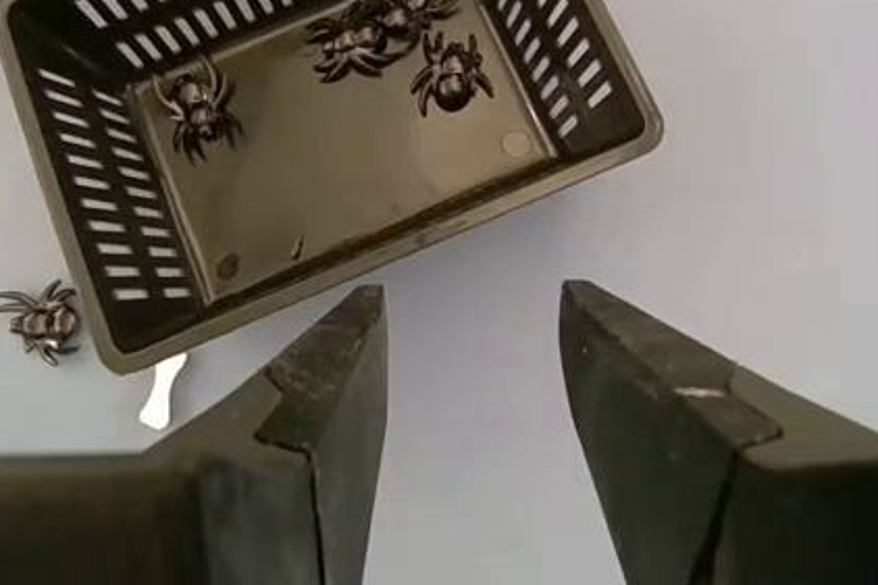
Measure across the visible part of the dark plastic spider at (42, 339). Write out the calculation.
True size ~ 2.2 cm
Edges: (33, 297), (47, 362)
Size in pixels = sqrt((47 - 33)**2 + (362 - 297)**2) = 66 px
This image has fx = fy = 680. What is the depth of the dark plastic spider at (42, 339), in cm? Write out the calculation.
Distance from the camera = focal length * true size / size in pixels = 680 * 2.2 / 66 = 22.7 cm
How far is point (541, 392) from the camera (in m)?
0.215
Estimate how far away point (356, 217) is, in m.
0.226
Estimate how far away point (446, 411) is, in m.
0.216
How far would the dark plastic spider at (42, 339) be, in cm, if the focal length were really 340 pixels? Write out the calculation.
Distance from the camera = focal length * true size / size in pixels = 340 * 2.2 / 66 = 11.3 cm
